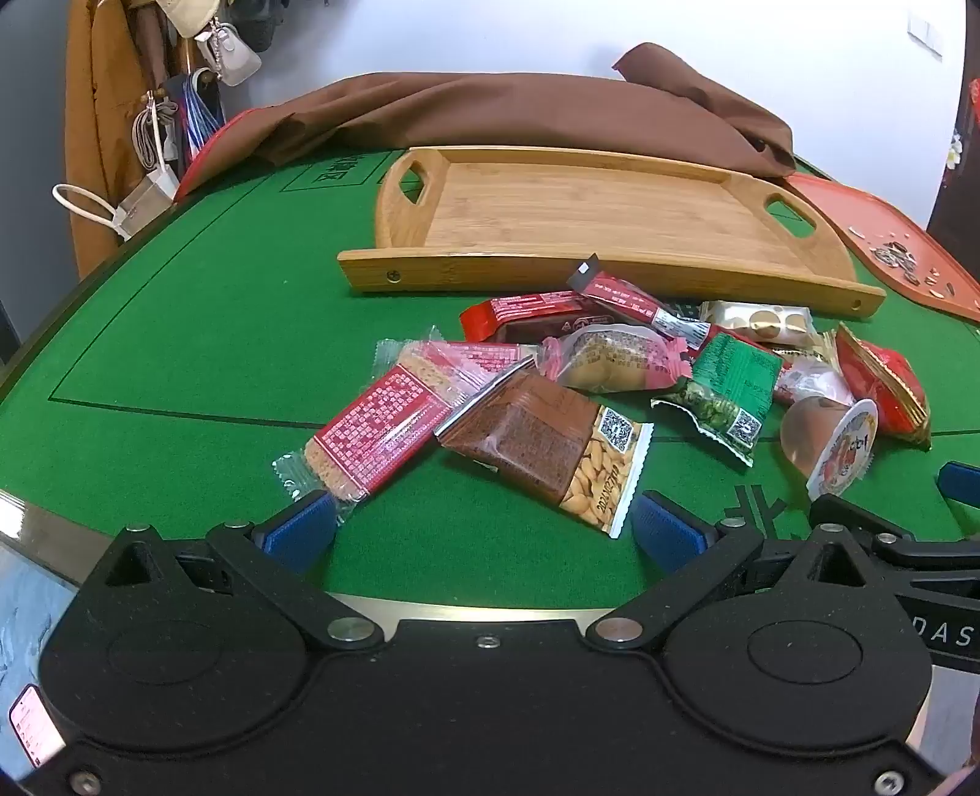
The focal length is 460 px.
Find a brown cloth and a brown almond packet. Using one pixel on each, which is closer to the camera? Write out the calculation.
Brown cloth: pixel (668, 111), depth: about 51.9 cm
Brown almond packet: pixel (566, 449), depth: about 16.0 cm
Compare the depths: 16.0 < 51.9
Closer: brown almond packet
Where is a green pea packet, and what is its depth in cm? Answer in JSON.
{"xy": [726, 396], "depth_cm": 16.9}
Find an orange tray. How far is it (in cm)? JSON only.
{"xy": [862, 219], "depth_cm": 42.7}
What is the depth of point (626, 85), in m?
0.546
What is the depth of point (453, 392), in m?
0.181
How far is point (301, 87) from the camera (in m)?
0.882
